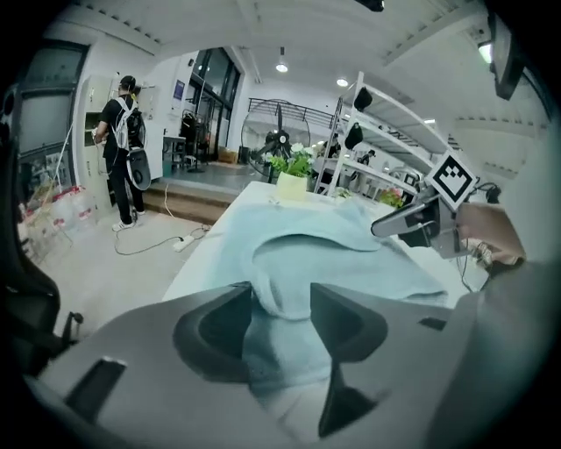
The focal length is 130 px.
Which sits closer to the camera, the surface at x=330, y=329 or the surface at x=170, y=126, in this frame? the surface at x=330, y=329
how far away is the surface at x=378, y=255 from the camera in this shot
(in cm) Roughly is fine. 21cm
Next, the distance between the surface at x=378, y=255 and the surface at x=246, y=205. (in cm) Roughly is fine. 29cm
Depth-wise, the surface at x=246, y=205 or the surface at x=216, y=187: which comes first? the surface at x=246, y=205
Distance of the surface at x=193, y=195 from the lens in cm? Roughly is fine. 167cm
